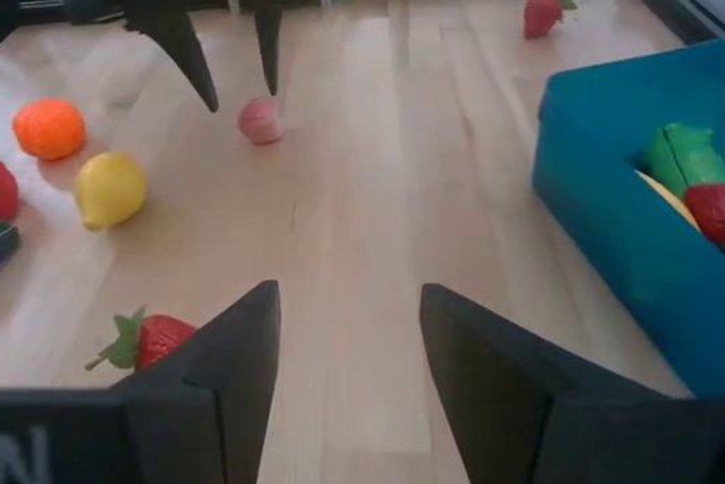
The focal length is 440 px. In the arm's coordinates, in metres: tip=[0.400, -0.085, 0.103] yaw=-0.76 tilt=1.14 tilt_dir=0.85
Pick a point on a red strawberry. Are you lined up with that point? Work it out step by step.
Red strawberry: pixel (710, 200)
Where the gripper would land, going straight down: (355, 464)
Offset right in the image ≈ 0.178 m
Offset up in the image ≈ 0.096 m
Image right, in the arm's axes = (cos(yaw), sin(yaw)) = (cos(-0.76), sin(-0.76)) = (0.725, -0.689)
Image up, in the arm's axes = (-sin(yaw), cos(yaw)) = (0.689, 0.725)
Move = offset right × image right + offset up × image up = 0.178 × (0.725, -0.689) + 0.096 × (0.689, 0.725) = (0.195, -0.053) m
New position = tip + move = (0.400, -0.085) + (0.195, -0.053) = (0.595, -0.138) m
Distance to move = √(0.195² + (-0.053)²) = 0.202 m
Lined up (within 0.02 m)? 0.202 ≥ 0.02, so no
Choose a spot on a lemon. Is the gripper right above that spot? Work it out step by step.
Lemon: pixel (109, 179)
Where the gripper would land, going straight down: (355, 464)
Offset right in the image ≈ -0.143 m
Offset up in the image ≈ 0.159 m
Image right, in the arm's axes = (cos(yaw), sin(yaw)) = (cos(-0.76), sin(-0.76)) = (0.725, -0.689)
Image up, in the arm's axes = (-sin(yaw), cos(yaw)) = (0.689, 0.725)
Move = offset right × image right + offset up × image up = -0.143 × (0.725, -0.689) + 0.159 × (0.689, 0.725) = (0.006, 0.214) m
New position = tip + move = (0.400, -0.085) + (0.006, 0.214) = (0.406, 0.129) m
Distance to move = √(0.006² + 0.214²) = 0.214 m
Lined up (within 0.02 m)? 0.214 ≥ 0.02, so no
